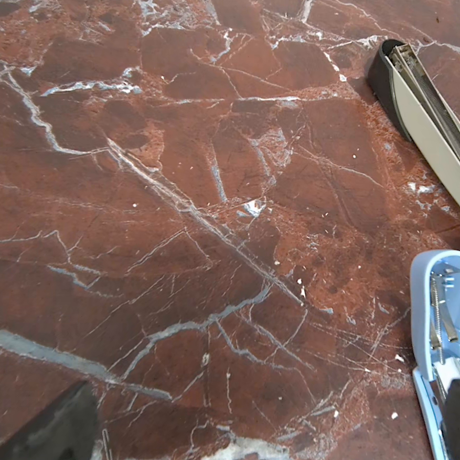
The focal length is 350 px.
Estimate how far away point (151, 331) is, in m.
0.17
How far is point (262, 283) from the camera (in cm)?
19.1
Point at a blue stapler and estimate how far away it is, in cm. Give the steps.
Pixel: (440, 268)
Endpoints: (434, 456), (443, 250)
Apparent size = √((443 − 434)² + (456 − 250)²) = 206 px
Actual size ≈ 9.5 cm
Distance from the camera = focal length × actual size / apparent size = 350 × 9.5 / 206 = 16.1 cm
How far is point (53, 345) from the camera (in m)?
0.16
